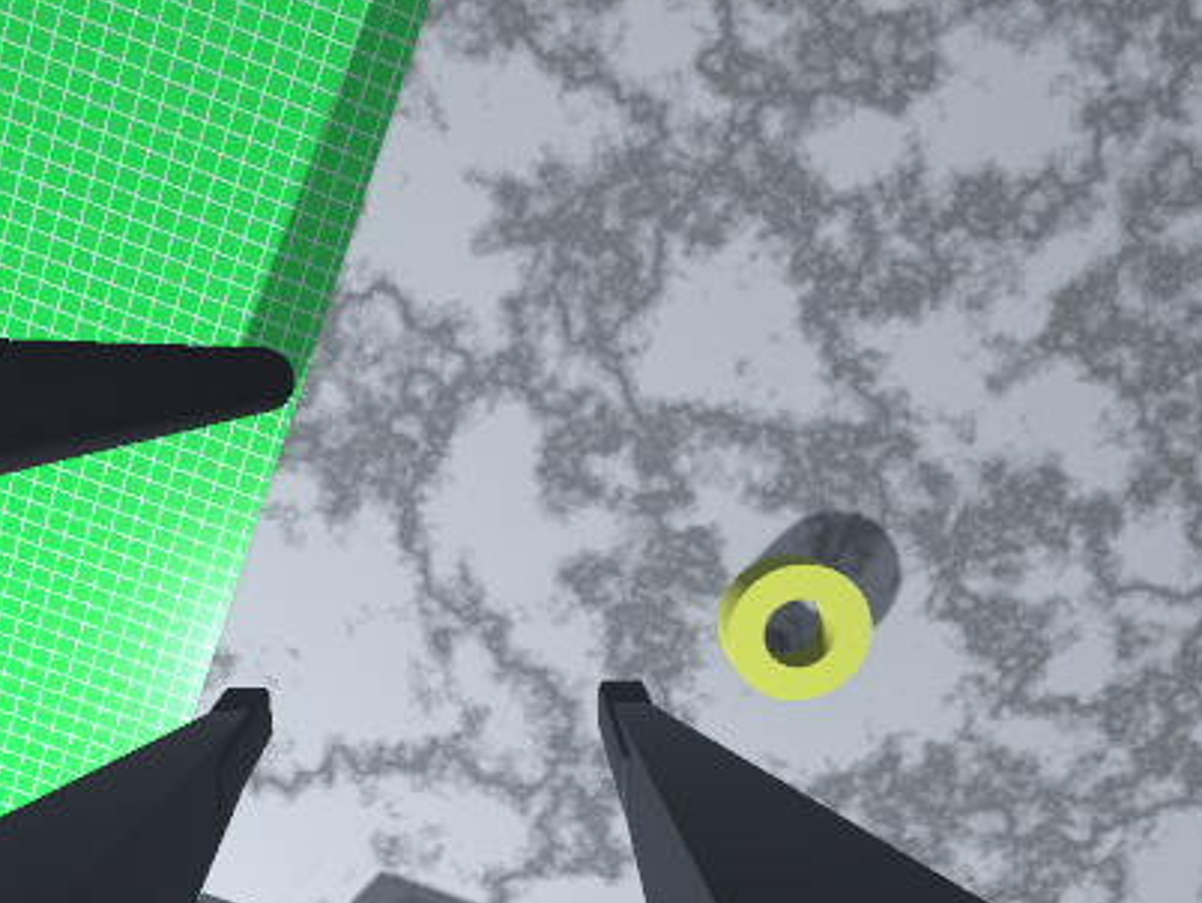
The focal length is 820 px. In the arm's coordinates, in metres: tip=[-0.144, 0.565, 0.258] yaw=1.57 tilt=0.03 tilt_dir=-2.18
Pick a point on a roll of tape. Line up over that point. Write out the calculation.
Roll of tape: pixel (811, 659)
Where the gripper would land: (479, 493)
Gap right in the picture ≈ 0.150 m
Gap up in the picture ≈ -0.076 m
Picture right, in the arm's axes = (cos(yaw), sin(yaw)) = (cos(1.57), sin(1.57)) = (0.001, 1.000)
Picture up, in the arm's axes = (-sin(yaw), cos(yaw)) = (-1.000, 0.001)
Move = gap right × picture right + gap up × picture up = 0.150 × (0.001, 1.000) + (-0.076) × (-1.000, 0.001) = (0.076, 0.150) m
New position = tip + move = (-0.144, 0.565) + (0.076, 0.150) = (-0.068, 0.715) m
Length of the move = √(0.076² + 0.150²) = 0.168 m
Lined up already (within 0.02 m)? 0.168 ≥ 0.02, so no
